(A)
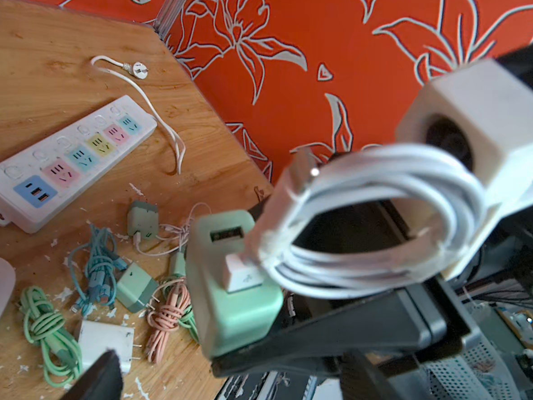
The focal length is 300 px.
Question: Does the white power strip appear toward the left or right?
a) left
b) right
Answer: a

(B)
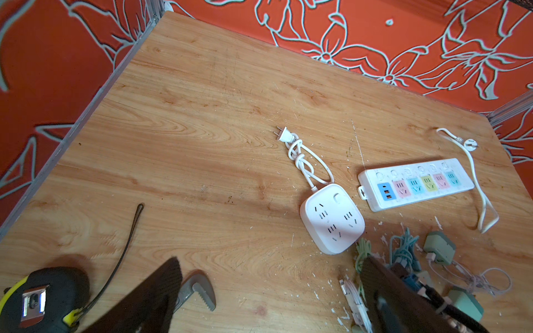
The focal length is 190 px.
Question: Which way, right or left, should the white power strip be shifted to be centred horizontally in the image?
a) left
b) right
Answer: a

